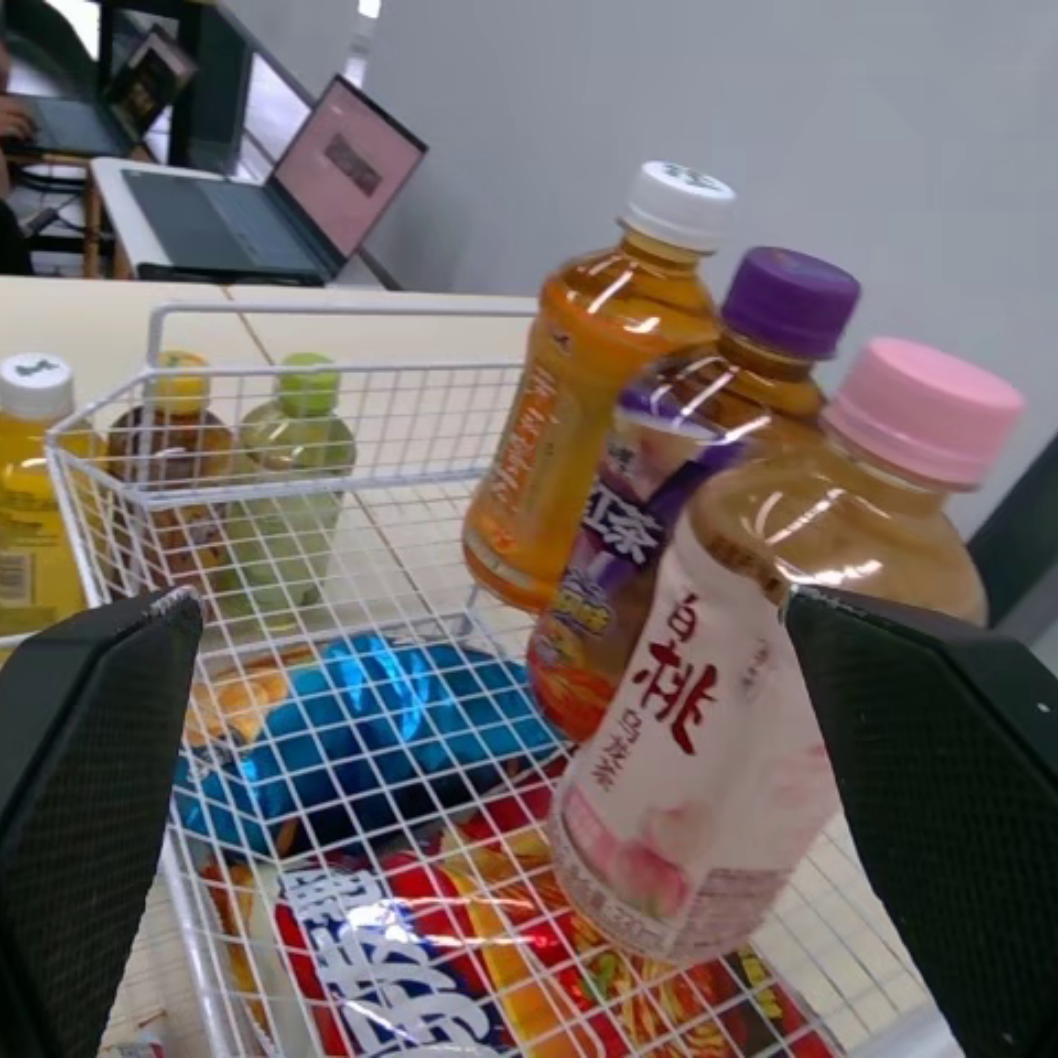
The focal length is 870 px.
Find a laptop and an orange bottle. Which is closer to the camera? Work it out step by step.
Laptop: at (289, 230), depth ≈ 117.1 cm
Orange bottle: at (622, 307), depth ≈ 27.6 cm
Comparison: 27.6 < 117.1
Closer: orange bottle
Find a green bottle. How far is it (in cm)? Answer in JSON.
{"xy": [294, 439], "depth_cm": 42.7}
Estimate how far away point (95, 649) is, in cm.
7.5
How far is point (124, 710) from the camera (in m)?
0.08
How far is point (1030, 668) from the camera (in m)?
0.07
